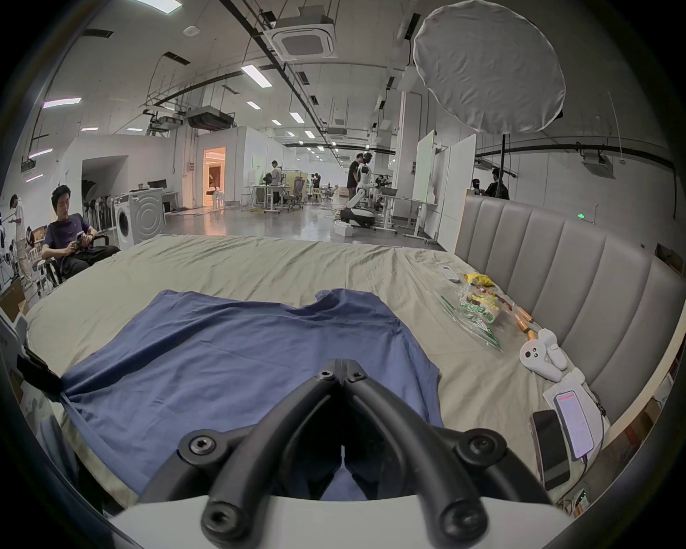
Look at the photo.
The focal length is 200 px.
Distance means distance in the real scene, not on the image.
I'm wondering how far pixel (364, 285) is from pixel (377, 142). 7.43 metres.
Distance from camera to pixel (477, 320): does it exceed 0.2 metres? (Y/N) Y.
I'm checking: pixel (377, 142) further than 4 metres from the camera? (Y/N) Y.
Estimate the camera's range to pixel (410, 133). 4.69 metres.
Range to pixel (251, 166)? 6.06 metres.
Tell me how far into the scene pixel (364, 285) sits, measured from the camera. 0.61 metres.
